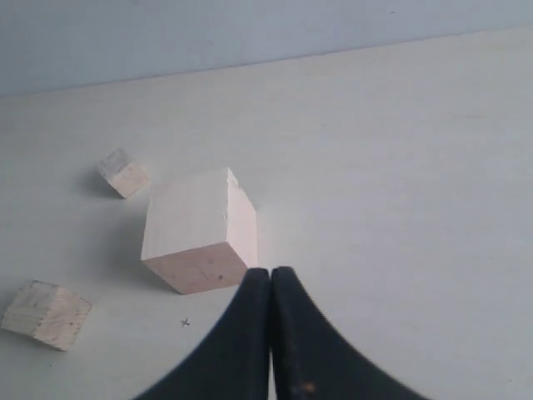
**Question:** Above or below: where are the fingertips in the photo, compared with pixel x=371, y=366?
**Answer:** above

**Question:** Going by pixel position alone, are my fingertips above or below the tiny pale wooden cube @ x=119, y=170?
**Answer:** below

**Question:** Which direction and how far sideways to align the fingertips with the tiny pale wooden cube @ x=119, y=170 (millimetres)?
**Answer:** 172 left

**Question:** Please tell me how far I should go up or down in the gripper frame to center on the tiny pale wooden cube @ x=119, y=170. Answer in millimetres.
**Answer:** 83 down

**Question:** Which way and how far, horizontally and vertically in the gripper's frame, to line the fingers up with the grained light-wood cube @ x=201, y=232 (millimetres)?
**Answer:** 52 left, 84 down

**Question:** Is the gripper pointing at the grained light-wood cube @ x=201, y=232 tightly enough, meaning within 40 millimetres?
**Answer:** nope

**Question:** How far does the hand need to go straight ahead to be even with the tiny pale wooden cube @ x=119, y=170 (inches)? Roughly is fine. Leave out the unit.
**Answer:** 15

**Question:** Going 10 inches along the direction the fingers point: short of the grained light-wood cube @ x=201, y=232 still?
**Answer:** nope

